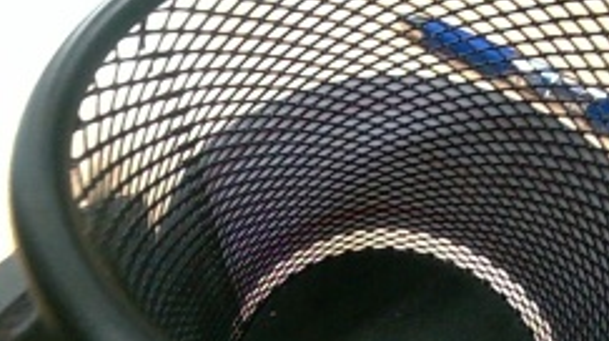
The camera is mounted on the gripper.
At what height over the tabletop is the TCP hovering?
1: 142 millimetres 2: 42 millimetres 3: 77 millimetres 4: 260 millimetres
2

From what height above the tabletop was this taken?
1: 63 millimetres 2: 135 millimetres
2

